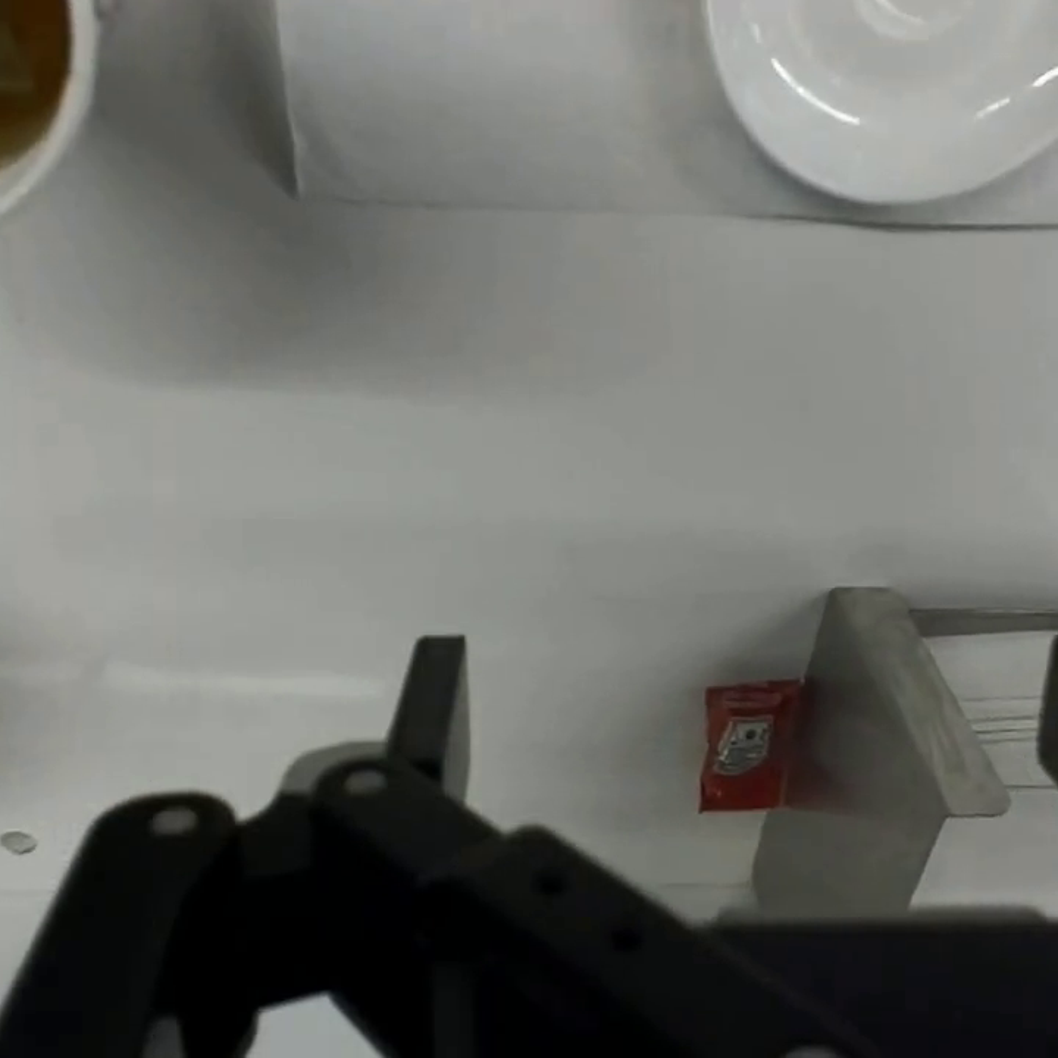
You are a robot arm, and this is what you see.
[request] Was the camera aimed too far right to have the red packet at pixel <751, 710> centred?
A. yes
B. no
[reply] B.
[request] To move the red packet at pixel <751, 710> closer to the middle of the picture, which way would it have to go, left or right?
A. left
B. right
[reply] A.
